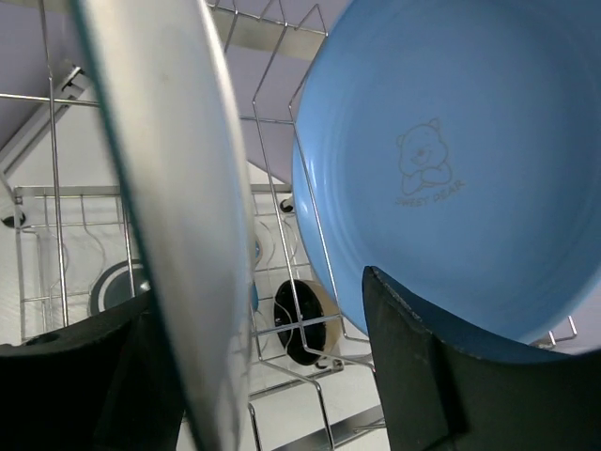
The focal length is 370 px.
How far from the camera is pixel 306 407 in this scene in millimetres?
550

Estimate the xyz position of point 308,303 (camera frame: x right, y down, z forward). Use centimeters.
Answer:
(1.2, 9.8, 47.9)

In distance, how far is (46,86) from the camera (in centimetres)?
54.4

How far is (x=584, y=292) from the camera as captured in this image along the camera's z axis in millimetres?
124

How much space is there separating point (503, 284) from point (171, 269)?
0.14 m

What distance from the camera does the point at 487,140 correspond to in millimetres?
165

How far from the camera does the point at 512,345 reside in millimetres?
71

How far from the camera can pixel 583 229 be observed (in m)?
0.13

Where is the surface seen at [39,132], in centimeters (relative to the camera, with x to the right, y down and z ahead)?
(-36.1, -13.2, 50.5)

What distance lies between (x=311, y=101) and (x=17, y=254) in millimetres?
414

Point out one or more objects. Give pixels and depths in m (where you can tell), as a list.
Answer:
- white plate (161, 188)
- light-blue plate (451, 141): 0.182 m

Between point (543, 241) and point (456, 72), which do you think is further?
point (456, 72)

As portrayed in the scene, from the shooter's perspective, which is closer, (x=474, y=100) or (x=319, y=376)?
(x=474, y=100)

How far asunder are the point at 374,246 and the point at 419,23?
0.13m

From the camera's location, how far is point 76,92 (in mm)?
544

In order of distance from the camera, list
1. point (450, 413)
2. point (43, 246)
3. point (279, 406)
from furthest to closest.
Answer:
point (279, 406), point (43, 246), point (450, 413)

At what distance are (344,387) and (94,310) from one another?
404 millimetres

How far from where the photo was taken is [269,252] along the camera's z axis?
0.59 m
